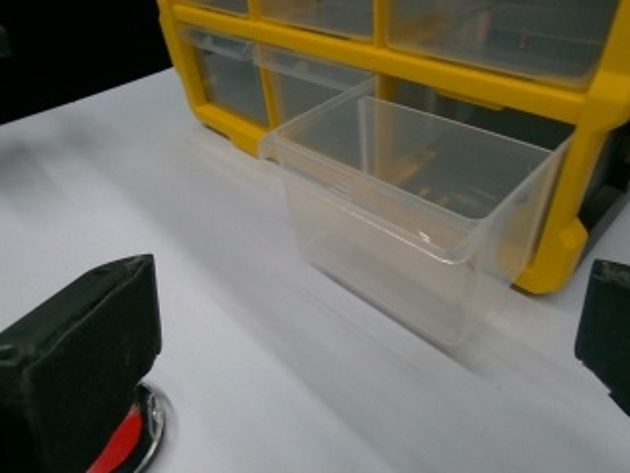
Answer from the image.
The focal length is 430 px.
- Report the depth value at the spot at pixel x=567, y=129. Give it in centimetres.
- Around 19.3 cm
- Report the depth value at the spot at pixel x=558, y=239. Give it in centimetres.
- Around 21.4 cm
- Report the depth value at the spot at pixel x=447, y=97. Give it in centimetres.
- Around 23.8 cm
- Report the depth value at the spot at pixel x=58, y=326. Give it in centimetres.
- Around 6.4 cm
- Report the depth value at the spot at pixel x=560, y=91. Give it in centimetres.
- Around 18.7 cm
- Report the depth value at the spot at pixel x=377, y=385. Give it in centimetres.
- Around 21.7 cm
